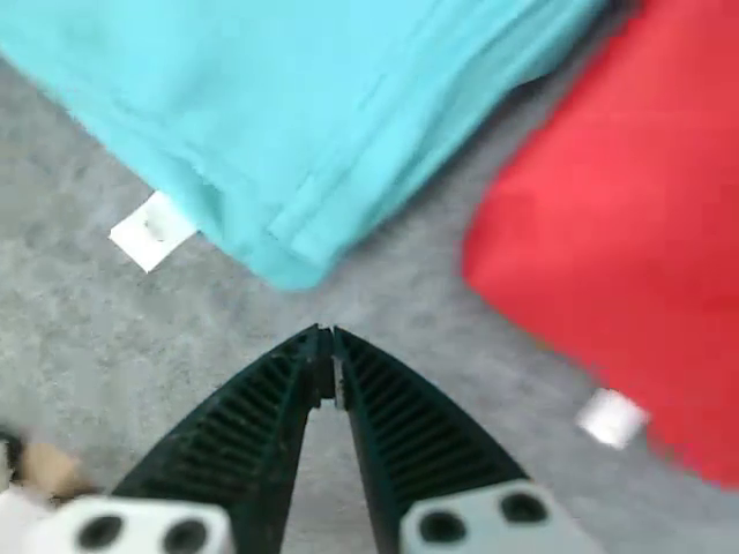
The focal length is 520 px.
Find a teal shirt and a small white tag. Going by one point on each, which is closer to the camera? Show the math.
Teal shirt: at (290, 104), depth ≈ 13.8 cm
Small white tag: at (151, 231), depth ≈ 16.8 cm
Comparison: 13.8 < 16.8
Closer to the camera: teal shirt
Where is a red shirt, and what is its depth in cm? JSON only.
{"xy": [624, 255], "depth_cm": 13.8}
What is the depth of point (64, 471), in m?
0.223
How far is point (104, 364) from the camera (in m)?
0.194
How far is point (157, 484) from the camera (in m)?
0.082
